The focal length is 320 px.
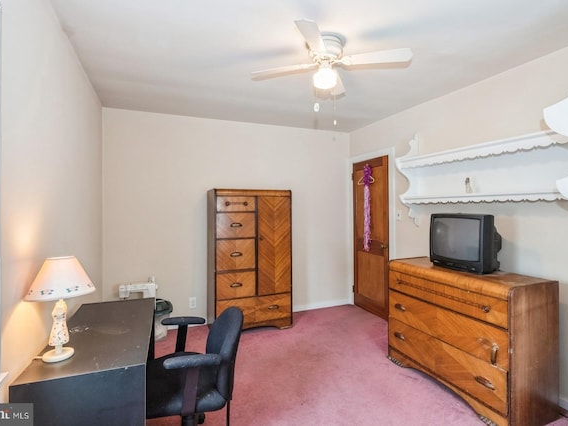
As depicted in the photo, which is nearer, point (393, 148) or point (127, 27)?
point (127, 27)

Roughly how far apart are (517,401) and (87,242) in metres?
3.24

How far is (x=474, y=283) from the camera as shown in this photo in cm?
216

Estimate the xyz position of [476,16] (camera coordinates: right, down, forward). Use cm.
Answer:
(110, -112, 185)

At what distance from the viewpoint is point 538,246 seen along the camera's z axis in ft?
7.78

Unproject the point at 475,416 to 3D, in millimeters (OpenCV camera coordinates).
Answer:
(1264, 1343, 2135)

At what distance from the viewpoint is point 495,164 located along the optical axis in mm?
2652

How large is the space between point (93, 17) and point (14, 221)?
4.19 feet

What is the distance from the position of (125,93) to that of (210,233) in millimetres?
1628

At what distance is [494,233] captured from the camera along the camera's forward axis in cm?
235

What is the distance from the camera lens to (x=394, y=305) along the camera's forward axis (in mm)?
2859

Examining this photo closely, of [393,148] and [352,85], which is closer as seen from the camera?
[352,85]

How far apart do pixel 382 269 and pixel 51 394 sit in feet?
11.3

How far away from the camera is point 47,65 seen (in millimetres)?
1699

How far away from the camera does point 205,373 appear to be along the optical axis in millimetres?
1829

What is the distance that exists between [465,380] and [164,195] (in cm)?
327

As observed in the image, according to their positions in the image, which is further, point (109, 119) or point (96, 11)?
point (109, 119)

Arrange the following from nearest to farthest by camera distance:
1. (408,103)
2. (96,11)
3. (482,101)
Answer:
(96,11) < (482,101) < (408,103)

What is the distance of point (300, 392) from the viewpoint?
2.42 m

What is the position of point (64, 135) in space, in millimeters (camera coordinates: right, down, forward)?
(-1360, -480, 2004)

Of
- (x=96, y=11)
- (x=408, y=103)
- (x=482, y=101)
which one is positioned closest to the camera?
(x=96, y=11)

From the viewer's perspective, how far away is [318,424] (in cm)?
206

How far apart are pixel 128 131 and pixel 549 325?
4046mm
